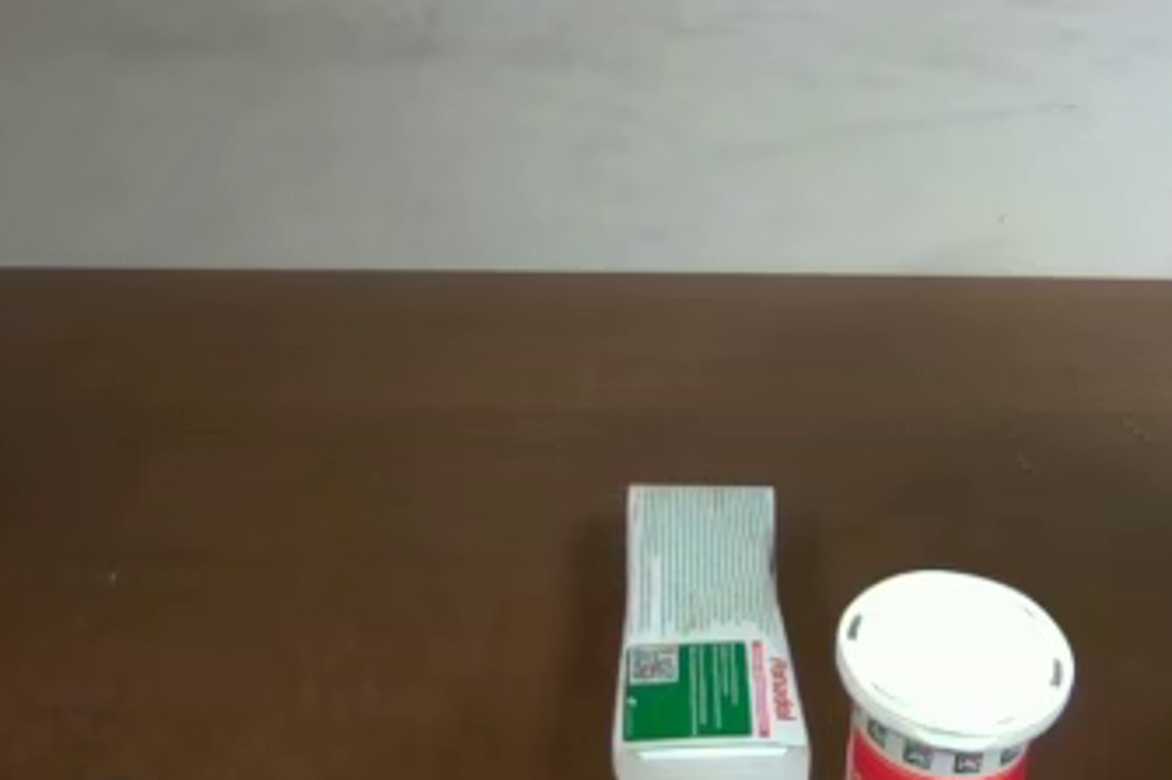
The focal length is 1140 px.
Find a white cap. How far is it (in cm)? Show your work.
Pixel: (953, 655)
Edge pixels: (851, 609), (1057, 712)
Apparent size = √((1057 − 851)² + (712 − 609)²) = 230 px
Real size ≈ 3.2 cm
Distance = focal length × real size ÷ apparent size = 1140 × 3.2 ÷ 230 = 15.9 cm
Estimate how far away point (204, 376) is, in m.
0.517
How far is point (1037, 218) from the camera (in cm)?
60.9
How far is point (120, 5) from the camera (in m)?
0.556
